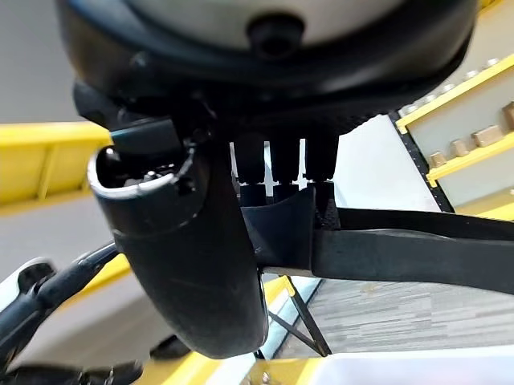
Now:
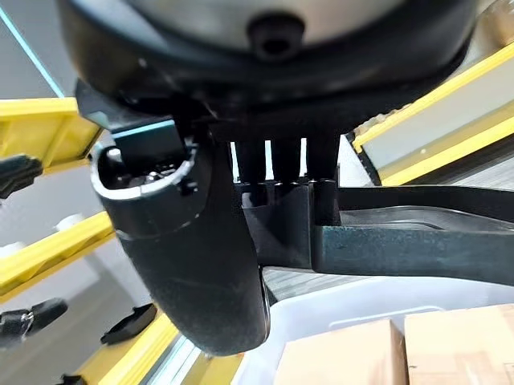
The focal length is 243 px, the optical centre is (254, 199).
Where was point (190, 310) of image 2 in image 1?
on the gripper
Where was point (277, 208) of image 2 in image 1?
moved
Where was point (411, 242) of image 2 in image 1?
moved
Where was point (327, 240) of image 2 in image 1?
moved
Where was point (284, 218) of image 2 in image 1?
moved
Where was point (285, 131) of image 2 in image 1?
on the gripper
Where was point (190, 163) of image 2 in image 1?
moved
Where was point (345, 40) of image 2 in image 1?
on the gripper
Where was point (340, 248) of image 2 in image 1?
moved
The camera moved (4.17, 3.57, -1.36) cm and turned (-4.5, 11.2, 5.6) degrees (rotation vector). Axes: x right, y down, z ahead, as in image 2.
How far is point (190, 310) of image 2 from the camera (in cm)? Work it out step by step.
Match in image 1: it moves with the camera, so can't triangulate
Depth: about 7.3 cm
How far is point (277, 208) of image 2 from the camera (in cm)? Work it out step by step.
Match in image 1: it moved, so can't triangulate
Depth: about 9.0 cm
